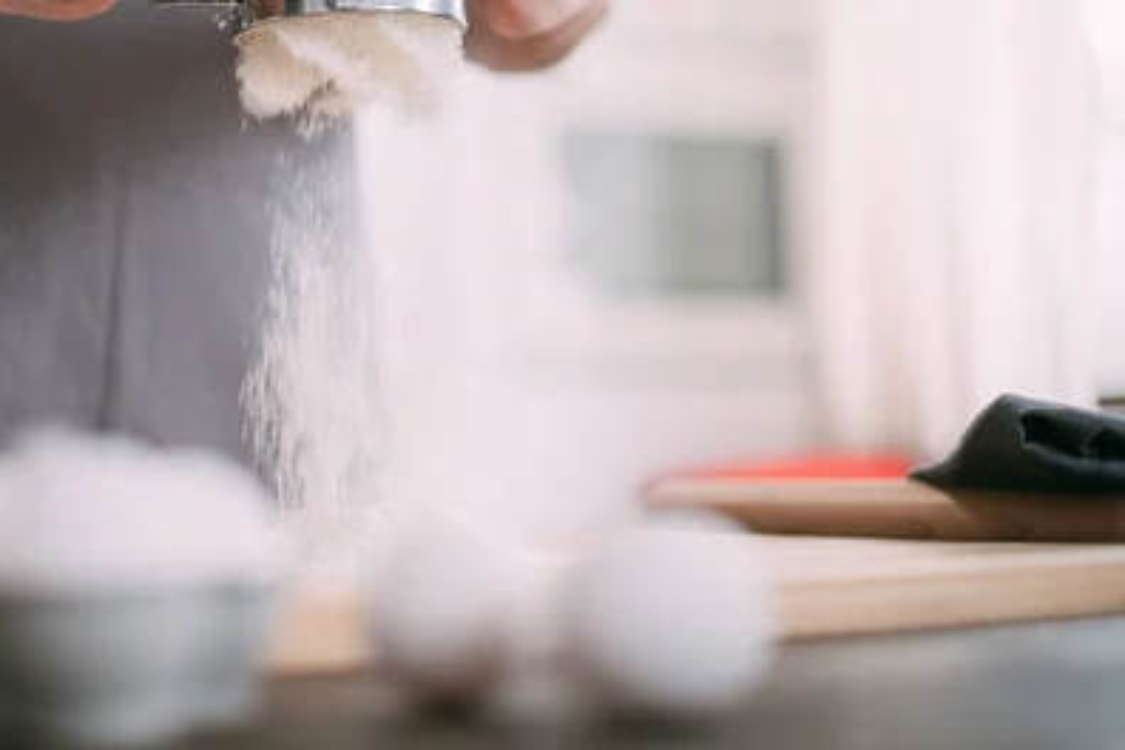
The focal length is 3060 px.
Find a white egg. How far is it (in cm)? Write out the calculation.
Location: (671, 620)
Edge pixels: (566, 663), (771, 583)
Apparent size = √((771 − 566)² + (663 − 583)²) = 220 px
Physical size ≈ 4.9 cm
Depth = focal length × physical size ÷ apparent size = 3060 × 4.9 ÷ 220 = 68.2 cm
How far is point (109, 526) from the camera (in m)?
0.63
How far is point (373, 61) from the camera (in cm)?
93.4
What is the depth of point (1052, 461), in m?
1.02
